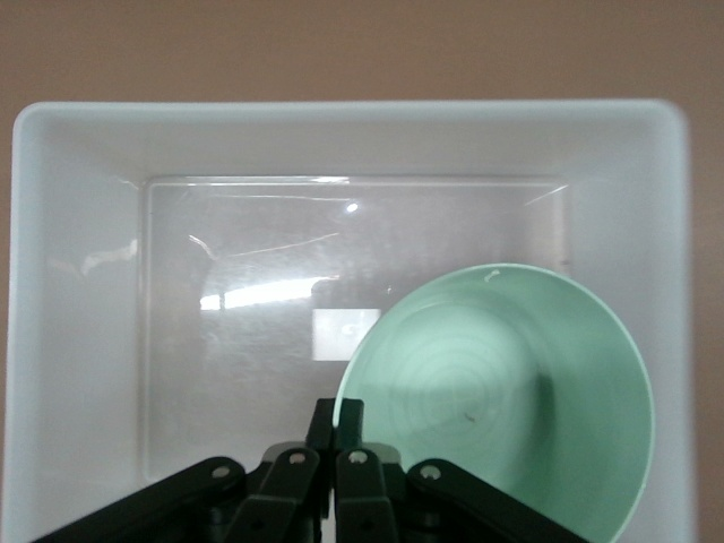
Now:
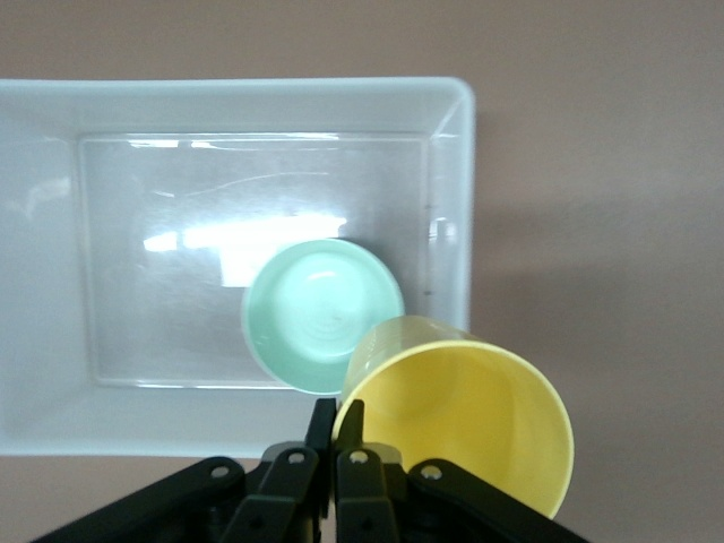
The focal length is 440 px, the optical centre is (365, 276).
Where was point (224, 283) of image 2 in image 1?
[316, 356]
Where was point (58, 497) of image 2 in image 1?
out of view
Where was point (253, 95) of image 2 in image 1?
[396, 125]
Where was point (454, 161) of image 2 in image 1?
[635, 205]
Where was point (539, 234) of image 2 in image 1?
[694, 295]
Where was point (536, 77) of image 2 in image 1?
[681, 116]
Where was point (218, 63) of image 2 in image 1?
[317, 99]
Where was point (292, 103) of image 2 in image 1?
[431, 137]
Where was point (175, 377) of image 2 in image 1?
hidden
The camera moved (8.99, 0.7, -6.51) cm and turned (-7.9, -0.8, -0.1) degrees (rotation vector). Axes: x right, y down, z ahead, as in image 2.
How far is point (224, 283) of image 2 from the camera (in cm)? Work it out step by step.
In image 1: (316, 356)
Lens distortion: small
Without the rotation = (316, 356) rotated by (7.9, 0.8, 0.1) degrees = (323, 294)
Disparity in x = 323 - 224 = 99 px
Pixels from centre = 323 - 365 = -42 px
Depth = (focal length * move right - pixels from centre * move ahead) / disparity = (440 * 8.99 - (-42) * (-6.51)) / 99 = (3955.6 - 273.42) / 99 = 3682.18 / 99 = 37.2 cm
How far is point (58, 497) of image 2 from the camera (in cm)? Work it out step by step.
In image 1: out of view, so can't triangulate
Depth ≈ 39.9 cm
